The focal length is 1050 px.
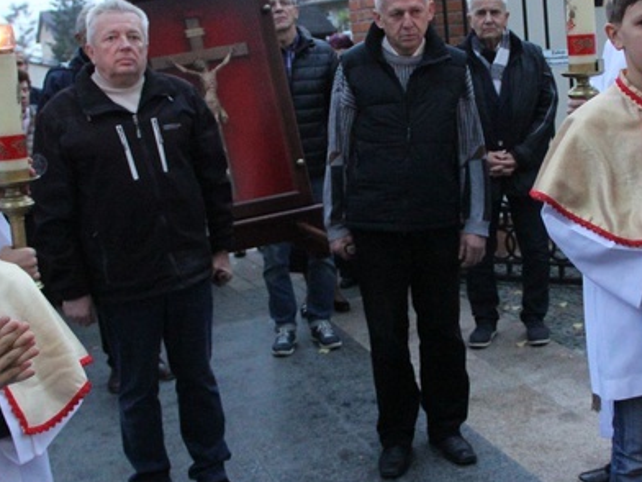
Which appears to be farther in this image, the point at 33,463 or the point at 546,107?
the point at 546,107

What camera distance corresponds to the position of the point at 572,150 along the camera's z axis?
3130mm

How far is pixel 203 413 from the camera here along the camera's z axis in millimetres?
4408

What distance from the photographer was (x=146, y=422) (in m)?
4.31

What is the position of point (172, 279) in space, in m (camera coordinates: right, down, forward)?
(-0.58, 0.15, 4.21)

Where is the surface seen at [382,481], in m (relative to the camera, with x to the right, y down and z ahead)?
(0.26, 1.03, 4.52)

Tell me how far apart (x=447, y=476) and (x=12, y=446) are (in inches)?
80.3

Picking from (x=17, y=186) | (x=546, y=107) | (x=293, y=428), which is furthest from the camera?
(x=546, y=107)

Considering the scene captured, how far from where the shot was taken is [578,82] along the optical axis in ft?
11.0

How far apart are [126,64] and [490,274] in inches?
115

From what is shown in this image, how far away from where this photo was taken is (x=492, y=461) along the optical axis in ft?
14.9

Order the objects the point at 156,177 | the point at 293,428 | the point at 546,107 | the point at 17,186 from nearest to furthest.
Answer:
the point at 17,186 < the point at 156,177 < the point at 293,428 < the point at 546,107

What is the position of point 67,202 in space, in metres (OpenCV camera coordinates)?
(-0.97, -0.15, 4.18)

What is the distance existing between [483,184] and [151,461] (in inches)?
71.6

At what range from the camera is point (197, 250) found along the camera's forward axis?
4.30 m

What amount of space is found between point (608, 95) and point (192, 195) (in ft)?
5.89

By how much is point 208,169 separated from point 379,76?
2.67 ft

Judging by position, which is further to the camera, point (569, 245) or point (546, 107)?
point (546, 107)

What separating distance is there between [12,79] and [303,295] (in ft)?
17.7

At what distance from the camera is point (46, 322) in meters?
3.10

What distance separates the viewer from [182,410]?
175 inches

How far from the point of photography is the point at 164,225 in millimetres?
4182

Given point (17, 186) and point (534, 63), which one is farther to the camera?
point (534, 63)
